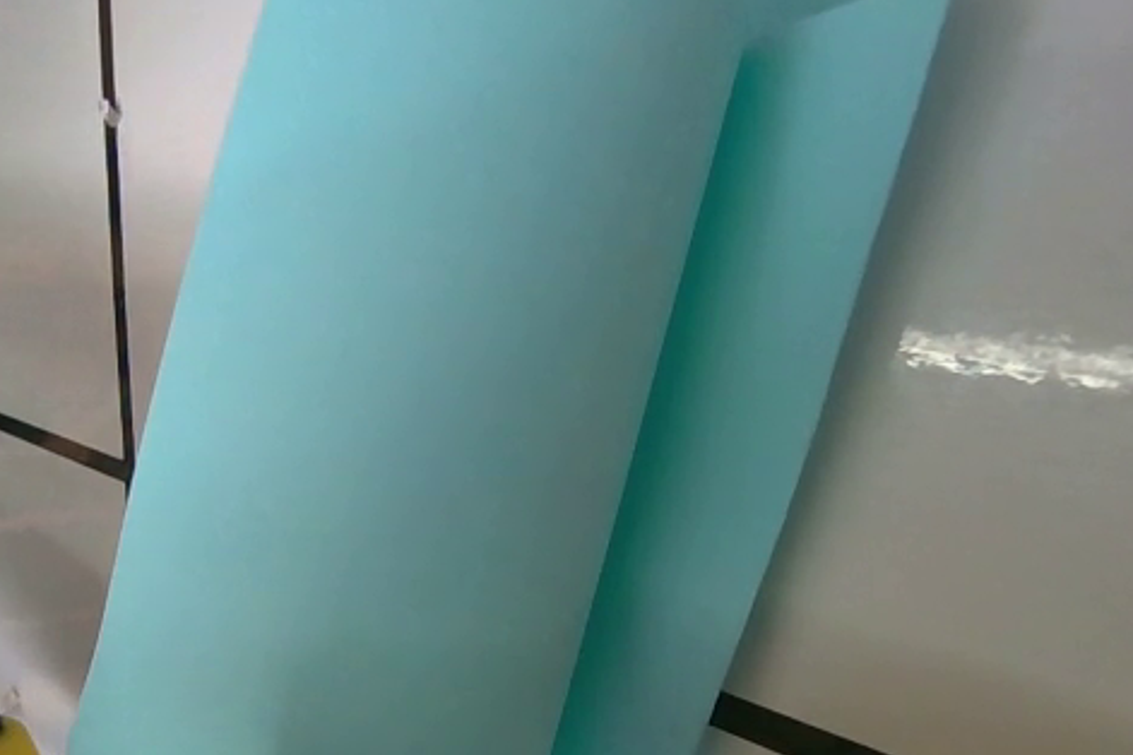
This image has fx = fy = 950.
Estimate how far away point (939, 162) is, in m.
0.071
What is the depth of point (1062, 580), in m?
0.071
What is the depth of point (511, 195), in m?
0.072
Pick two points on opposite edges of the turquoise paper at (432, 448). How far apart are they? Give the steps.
Physical span ≈ 5.7 cm
Edges: (162, 367), (767, 549)
Span in pixels = √((767 - 162)² + (549 - 367)²) = 632 px
